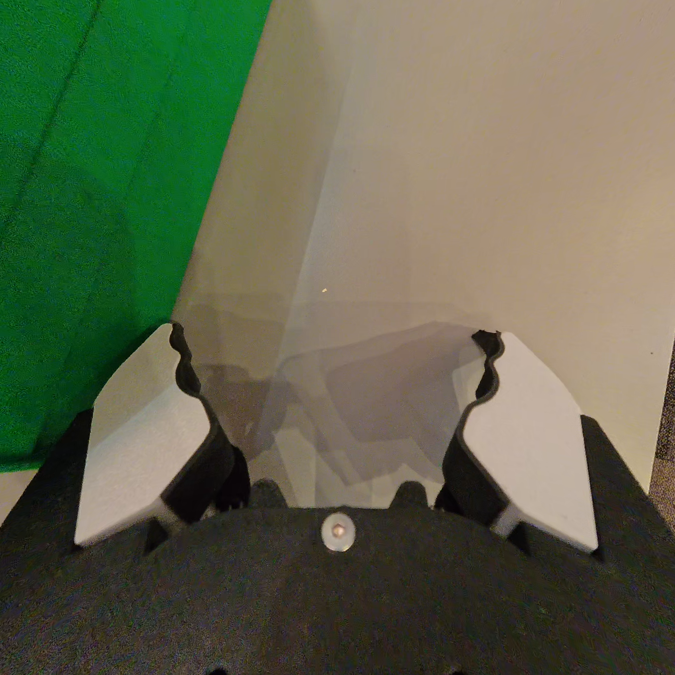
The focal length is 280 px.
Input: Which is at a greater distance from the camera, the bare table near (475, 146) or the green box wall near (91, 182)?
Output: bare table
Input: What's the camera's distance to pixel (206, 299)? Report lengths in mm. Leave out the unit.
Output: 135
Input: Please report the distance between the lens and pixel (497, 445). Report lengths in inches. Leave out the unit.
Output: 2.7
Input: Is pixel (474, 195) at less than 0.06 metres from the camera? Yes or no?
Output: No.
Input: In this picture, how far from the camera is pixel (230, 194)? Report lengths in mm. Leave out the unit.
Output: 141
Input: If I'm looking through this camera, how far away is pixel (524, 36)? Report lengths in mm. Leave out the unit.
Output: 154
